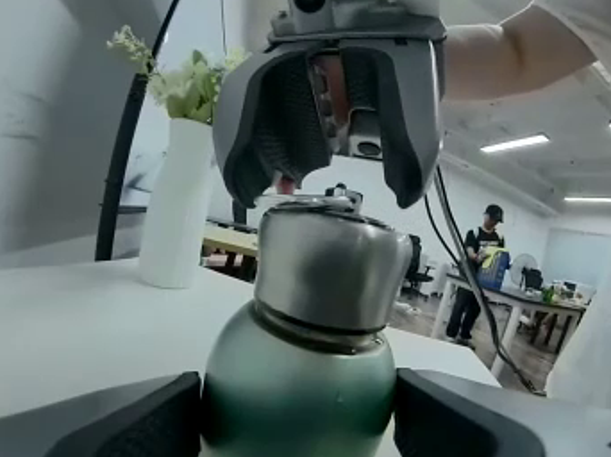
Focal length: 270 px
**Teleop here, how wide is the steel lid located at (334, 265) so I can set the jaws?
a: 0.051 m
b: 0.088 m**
a

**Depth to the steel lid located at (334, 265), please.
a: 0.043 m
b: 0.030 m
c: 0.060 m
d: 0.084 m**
d

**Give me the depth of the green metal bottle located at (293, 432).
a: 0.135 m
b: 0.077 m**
b

